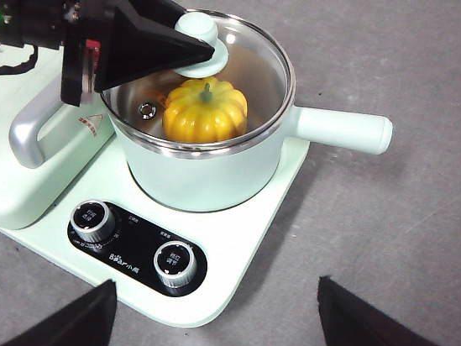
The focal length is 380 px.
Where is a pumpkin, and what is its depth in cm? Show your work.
Pixel: (202, 112)
Opposite edges: (164, 110), (248, 110)
Apparent size = 248 − 164 = 84 px
Physical size ≈ 7.8 cm
Distance = focal length × physical size ÷ apparent size = 380 × 7.8 ÷ 84 = 35.3 cm
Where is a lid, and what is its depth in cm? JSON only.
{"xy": [264, 55], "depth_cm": 32.3}
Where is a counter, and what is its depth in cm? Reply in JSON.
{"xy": [411, 236], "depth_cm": 38.2}
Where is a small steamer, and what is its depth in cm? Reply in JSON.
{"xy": [209, 172], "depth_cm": 29.2}
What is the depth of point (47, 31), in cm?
24.4
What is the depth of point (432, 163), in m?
0.426
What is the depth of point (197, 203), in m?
0.331
